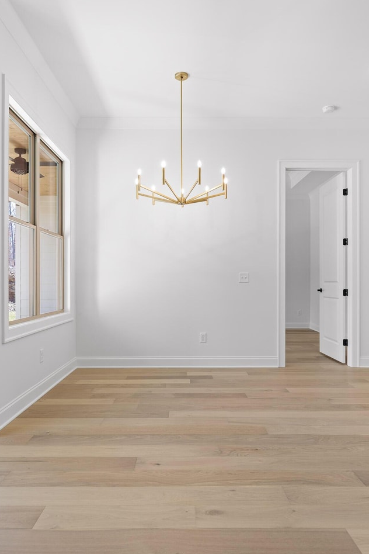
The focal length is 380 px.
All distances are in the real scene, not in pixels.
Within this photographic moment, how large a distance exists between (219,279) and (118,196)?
1557 millimetres

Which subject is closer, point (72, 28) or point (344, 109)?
point (72, 28)

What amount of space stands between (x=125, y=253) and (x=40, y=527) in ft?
10.5

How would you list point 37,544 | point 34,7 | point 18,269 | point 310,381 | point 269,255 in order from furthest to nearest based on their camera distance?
1. point 269,255
2. point 310,381
3. point 18,269
4. point 34,7
5. point 37,544

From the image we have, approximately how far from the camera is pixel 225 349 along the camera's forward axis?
4.48 m

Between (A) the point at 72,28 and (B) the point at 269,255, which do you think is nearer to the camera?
(A) the point at 72,28

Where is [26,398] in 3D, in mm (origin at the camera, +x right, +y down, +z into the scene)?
(-1272, 980, 3027)

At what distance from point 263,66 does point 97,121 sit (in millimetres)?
2072

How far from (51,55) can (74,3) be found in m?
0.76

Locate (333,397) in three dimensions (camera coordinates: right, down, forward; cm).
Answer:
(130, 105, 329)

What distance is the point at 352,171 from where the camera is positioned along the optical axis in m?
4.49

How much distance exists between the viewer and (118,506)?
1.69m

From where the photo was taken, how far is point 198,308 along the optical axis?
176 inches

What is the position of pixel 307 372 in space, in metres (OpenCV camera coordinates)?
(1.38, 1.07, 4.21)

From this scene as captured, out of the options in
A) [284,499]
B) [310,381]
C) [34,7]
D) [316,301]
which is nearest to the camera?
[284,499]

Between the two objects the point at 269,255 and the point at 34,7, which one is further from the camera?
the point at 269,255

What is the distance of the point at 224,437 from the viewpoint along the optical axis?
2435mm

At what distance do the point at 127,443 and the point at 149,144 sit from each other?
338cm

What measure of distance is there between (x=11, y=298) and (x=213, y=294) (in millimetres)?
2290

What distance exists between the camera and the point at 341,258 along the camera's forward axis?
4.59 meters

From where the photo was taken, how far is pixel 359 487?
1851 millimetres

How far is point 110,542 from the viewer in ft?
4.79

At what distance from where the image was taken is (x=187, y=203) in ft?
11.7
